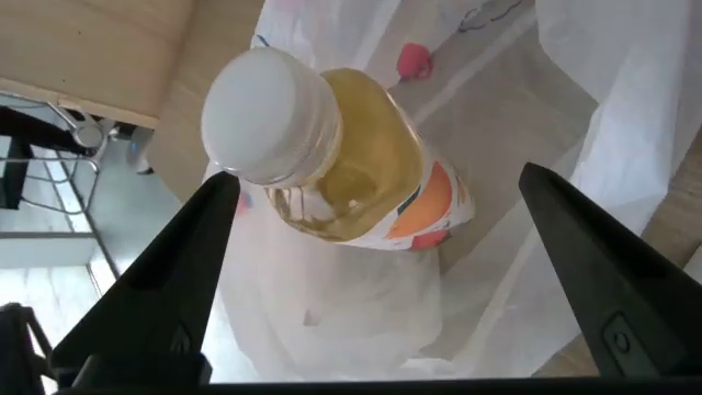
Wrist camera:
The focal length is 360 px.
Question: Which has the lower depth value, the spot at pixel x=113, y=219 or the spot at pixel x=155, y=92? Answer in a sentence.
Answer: The spot at pixel x=155, y=92 is closest.

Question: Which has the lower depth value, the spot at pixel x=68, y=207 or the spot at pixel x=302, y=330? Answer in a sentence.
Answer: The spot at pixel x=302, y=330 is closest.

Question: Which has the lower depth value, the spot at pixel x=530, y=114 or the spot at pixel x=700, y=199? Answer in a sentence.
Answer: The spot at pixel x=700, y=199 is closest.

